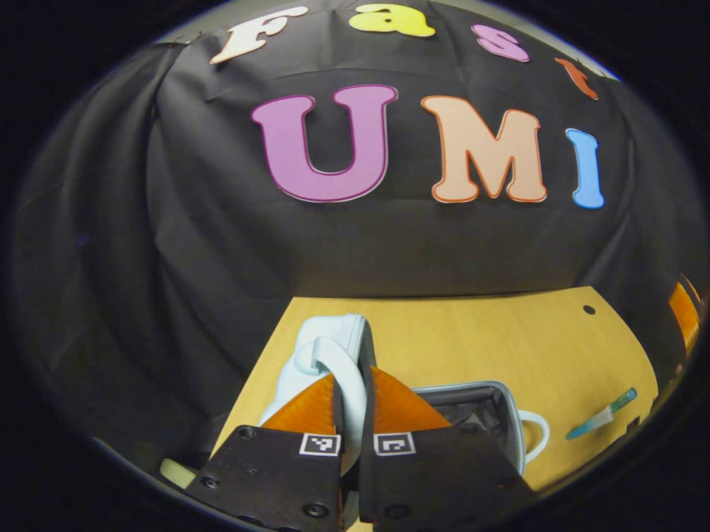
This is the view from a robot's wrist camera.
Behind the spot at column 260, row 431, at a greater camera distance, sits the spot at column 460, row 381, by thirty-three centimetres.
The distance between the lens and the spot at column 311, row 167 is forty-seven centimetres.
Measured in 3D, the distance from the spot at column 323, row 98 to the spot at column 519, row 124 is forty-five centimetres.
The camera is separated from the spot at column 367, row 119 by forty centimetres.
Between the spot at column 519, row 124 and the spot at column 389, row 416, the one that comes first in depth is the spot at column 389, row 416.
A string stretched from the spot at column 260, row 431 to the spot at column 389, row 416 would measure five centimetres.
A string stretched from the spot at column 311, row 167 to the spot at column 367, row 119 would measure seventeen centimetres.
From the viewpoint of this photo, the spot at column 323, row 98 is thirty-eight centimetres away.
